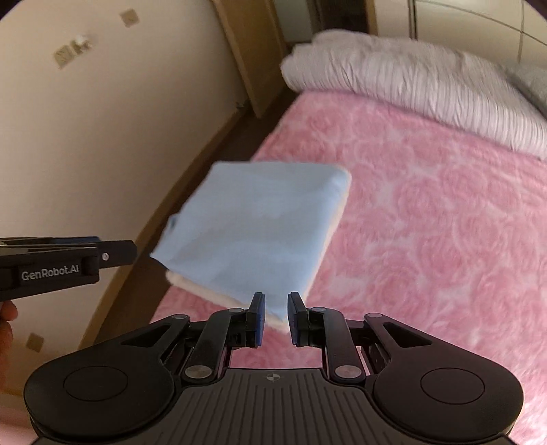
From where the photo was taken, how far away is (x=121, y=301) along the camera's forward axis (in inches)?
44.20

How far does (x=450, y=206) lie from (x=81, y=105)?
4.168 feet

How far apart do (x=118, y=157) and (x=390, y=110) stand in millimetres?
1114

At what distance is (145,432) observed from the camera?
0.035 metres

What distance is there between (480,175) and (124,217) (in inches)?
54.85

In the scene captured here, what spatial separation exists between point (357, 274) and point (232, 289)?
0.187m

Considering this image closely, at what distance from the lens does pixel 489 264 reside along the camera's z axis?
1.049 ft

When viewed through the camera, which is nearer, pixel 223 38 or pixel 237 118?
pixel 223 38

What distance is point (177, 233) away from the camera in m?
0.422

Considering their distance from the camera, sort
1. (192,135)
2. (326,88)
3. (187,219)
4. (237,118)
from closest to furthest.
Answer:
(187,219) → (326,88) → (192,135) → (237,118)

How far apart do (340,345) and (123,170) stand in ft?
4.154

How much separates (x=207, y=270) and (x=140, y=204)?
1028 mm

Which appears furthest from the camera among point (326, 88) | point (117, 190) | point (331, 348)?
point (117, 190)

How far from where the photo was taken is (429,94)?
47.7 cm

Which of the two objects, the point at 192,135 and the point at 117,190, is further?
the point at 192,135

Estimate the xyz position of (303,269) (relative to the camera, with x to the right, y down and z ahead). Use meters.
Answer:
(0.044, 0.044, 0.348)

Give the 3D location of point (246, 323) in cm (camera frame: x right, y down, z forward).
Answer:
(-1.0, 3.4, 9.8)

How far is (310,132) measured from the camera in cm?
56.5

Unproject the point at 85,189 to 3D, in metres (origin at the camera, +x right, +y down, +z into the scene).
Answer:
(-0.810, -0.211, 0.886)

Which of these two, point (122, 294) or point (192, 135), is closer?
point (122, 294)

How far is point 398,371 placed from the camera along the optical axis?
54 mm

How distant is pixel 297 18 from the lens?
2.118 m

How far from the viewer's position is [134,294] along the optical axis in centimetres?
112.9
